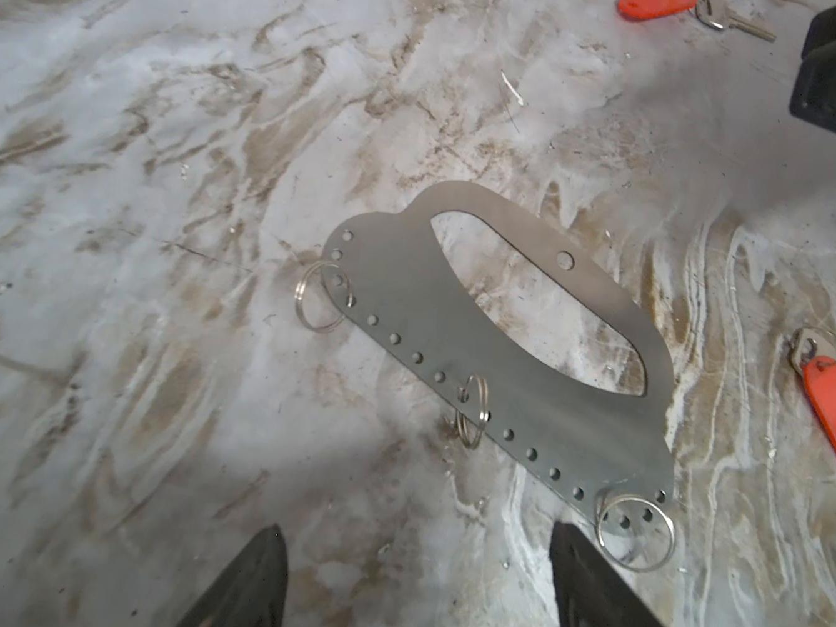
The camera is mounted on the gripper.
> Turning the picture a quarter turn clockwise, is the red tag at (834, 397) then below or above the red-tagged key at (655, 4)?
below
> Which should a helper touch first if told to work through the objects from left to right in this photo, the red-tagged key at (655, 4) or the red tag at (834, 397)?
the red-tagged key
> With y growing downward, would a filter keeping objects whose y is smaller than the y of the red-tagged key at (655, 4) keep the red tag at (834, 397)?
no
